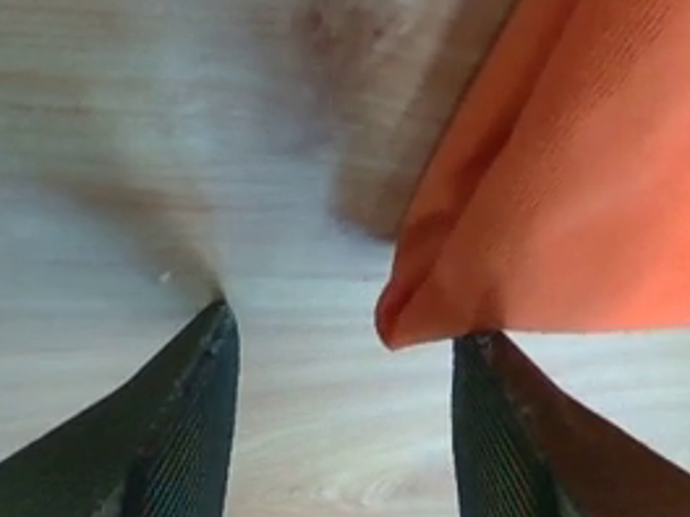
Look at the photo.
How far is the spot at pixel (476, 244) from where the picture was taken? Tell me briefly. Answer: Looks like 0.134 m.
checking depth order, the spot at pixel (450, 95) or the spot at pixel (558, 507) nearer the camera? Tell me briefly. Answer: The spot at pixel (558, 507) sits closer.
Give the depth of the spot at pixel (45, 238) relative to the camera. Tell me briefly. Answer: That's 0.124 m.
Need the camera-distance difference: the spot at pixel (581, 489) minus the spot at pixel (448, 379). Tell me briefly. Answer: Depth difference is -0.109 m.
